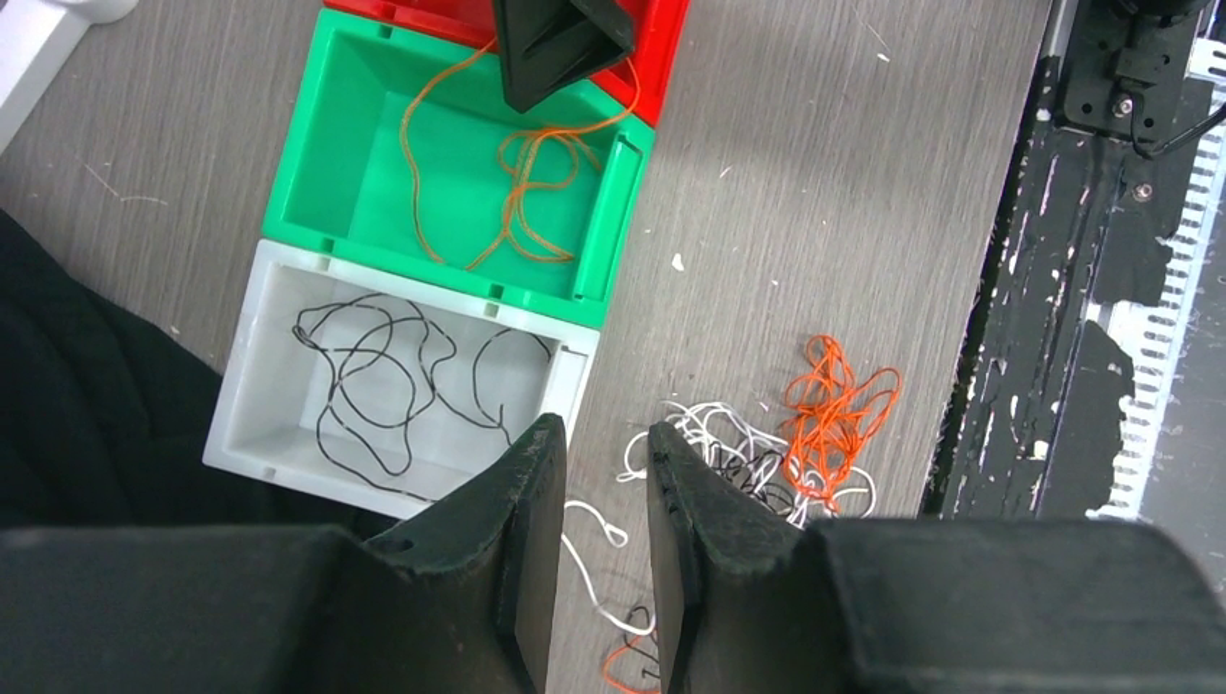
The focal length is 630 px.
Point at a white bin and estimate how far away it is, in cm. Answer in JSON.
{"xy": [529, 372], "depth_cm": 39.3}
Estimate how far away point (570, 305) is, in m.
0.342
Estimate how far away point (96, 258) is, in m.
0.390
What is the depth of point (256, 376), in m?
0.326
